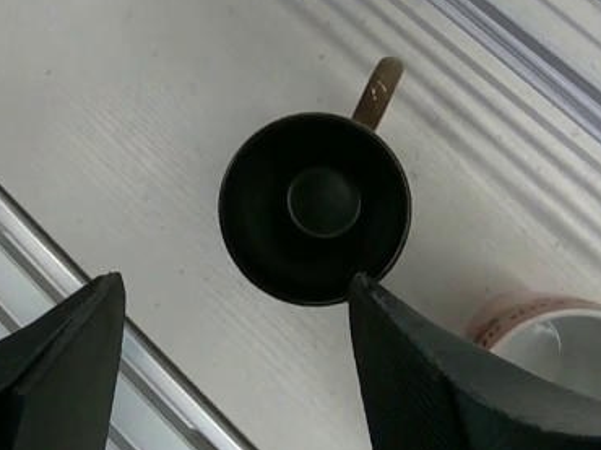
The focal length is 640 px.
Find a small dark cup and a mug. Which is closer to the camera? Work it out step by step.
Small dark cup: pixel (314, 195), depth: about 29.7 cm
Mug: pixel (574, 341), depth: about 26.1 cm
Depths: 26.1 < 29.7
Closer: mug
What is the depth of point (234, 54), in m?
0.309
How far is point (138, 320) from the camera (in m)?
0.320
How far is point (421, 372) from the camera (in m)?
0.093
